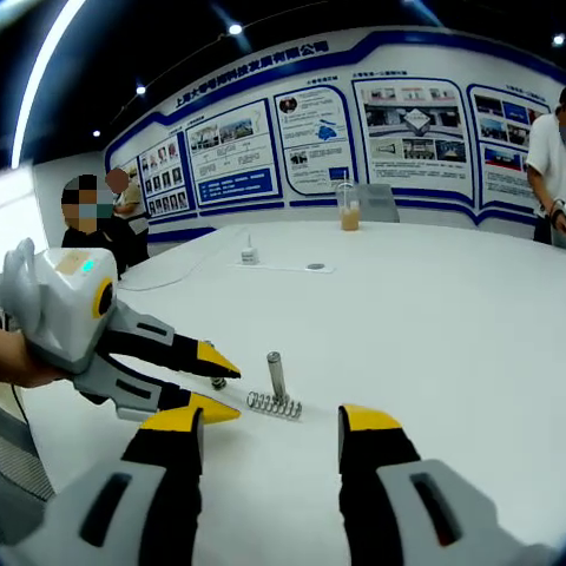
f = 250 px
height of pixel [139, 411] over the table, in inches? 2.9 inches
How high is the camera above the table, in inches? 7.5 inches
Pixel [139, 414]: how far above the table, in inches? 2.8 inches
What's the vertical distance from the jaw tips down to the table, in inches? 3.3 inches
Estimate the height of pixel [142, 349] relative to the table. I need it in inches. 3.4 inches
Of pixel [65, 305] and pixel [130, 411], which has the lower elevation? Pixel [130, 411]
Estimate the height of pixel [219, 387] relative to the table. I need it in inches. 0.0 inches
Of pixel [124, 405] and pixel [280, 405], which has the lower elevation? Pixel [280, 405]
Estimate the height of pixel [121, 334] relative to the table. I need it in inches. 4.2 inches
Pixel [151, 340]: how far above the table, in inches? 3.7 inches
